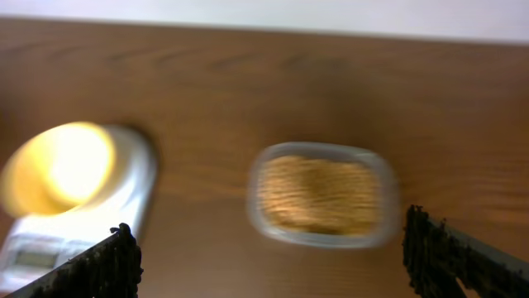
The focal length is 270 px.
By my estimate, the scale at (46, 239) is 340 millimetres from the camera.
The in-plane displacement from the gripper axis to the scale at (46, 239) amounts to 277 millimetres to the left and 177 millimetres down.
